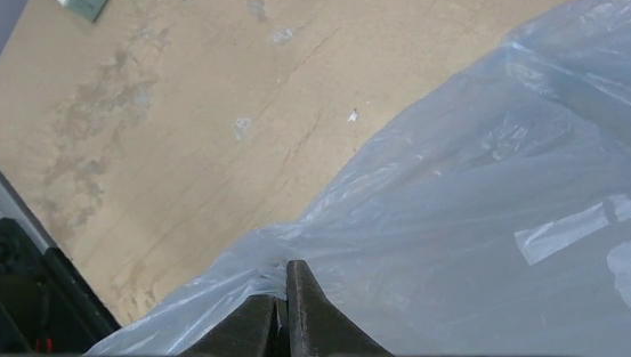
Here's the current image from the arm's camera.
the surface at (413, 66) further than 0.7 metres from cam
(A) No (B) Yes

A

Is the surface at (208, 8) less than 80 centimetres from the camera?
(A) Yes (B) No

A

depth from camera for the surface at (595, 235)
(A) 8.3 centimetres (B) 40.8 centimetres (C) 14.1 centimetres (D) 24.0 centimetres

D

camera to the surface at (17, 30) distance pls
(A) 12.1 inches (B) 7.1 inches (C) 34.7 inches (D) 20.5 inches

D

